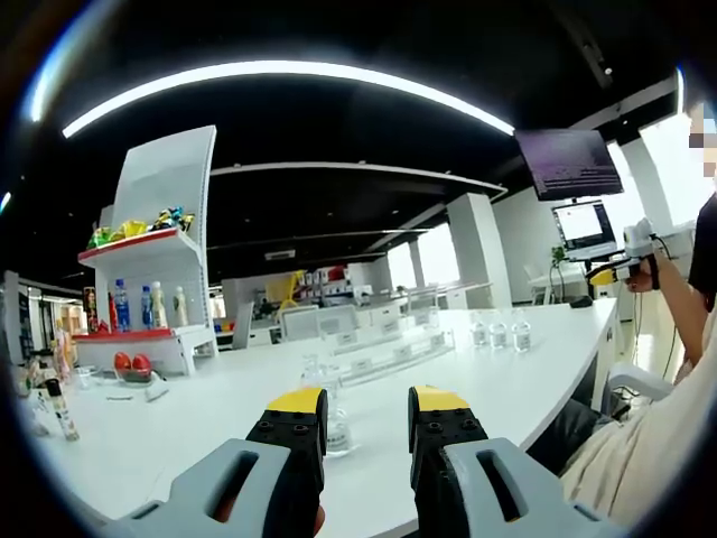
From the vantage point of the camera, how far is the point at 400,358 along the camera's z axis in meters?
0.540

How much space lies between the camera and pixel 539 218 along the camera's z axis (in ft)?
13.081

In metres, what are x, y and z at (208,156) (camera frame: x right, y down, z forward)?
(-0.899, -0.668, 1.020)

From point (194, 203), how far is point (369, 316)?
223.1 centimetres

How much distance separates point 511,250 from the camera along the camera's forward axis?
485.7cm

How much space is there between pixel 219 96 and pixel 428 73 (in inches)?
82.72

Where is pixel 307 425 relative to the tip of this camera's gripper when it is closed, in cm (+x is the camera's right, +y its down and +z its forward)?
(-2.0, 0.9, -4.8)

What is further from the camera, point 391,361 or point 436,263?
point 436,263

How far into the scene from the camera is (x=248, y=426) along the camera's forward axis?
303 mm

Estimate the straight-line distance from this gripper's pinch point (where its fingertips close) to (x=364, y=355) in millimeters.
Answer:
427

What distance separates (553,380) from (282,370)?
0.699 m

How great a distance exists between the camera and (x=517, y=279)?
4786mm

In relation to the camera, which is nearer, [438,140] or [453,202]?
[438,140]

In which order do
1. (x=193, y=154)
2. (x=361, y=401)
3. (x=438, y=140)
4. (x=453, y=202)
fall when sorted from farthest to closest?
(x=453, y=202) → (x=438, y=140) → (x=193, y=154) → (x=361, y=401)

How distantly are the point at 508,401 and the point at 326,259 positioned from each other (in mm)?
6070

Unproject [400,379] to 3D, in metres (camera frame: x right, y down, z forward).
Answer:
(0.074, 0.228, 0.468)

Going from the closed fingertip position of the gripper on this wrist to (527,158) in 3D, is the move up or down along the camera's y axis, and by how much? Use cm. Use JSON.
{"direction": "up", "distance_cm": 54.3}

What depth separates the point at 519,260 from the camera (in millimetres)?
4664

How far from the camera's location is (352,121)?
7.950 feet

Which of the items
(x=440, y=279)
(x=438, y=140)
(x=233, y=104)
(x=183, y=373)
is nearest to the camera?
(x=183, y=373)

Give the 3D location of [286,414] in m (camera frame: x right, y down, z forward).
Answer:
(-0.033, 0.059, 0.082)

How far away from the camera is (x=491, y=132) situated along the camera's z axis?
2.739 m

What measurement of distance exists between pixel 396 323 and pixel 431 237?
5.539 meters

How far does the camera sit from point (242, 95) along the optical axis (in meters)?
1.622

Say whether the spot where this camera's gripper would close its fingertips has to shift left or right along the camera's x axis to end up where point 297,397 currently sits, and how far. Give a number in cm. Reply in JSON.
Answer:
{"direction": "left", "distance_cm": 2.9}

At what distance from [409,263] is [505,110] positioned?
4.418 meters
